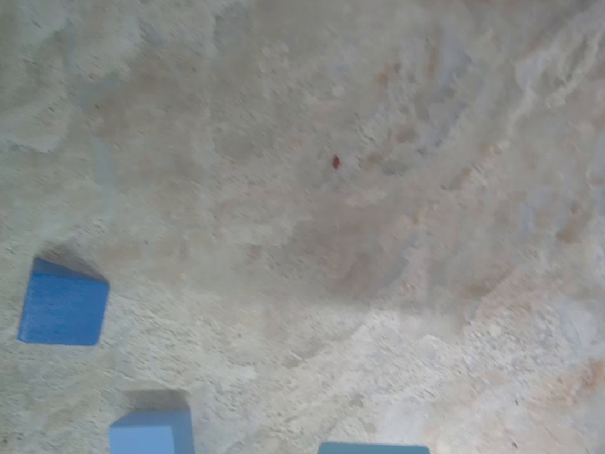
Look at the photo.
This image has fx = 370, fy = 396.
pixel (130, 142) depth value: 18.7cm
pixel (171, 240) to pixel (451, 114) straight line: 13.3cm
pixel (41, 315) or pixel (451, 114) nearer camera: pixel (451, 114)
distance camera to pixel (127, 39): 18.8cm
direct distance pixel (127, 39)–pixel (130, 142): 4.1cm
